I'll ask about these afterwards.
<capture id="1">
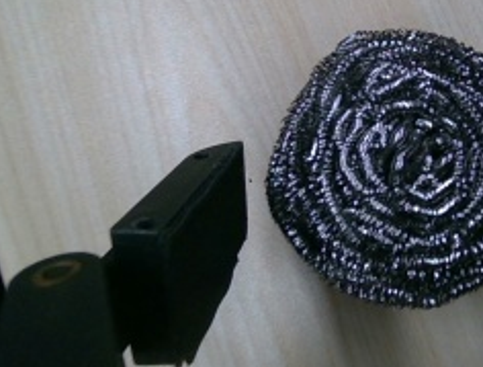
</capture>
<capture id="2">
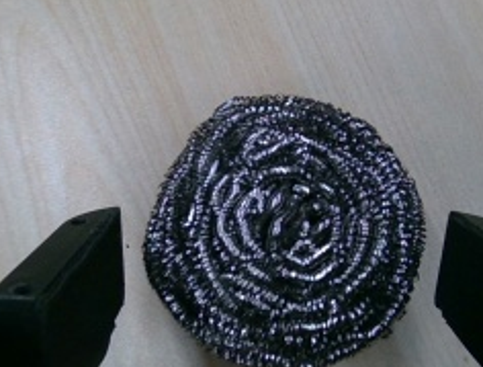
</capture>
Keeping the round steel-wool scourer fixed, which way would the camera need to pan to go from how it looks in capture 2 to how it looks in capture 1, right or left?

left

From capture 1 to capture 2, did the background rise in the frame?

no

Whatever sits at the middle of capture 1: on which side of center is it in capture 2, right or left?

left

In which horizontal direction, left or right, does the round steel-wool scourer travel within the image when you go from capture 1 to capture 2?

left

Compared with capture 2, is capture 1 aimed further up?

no

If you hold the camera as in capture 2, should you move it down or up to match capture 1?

down

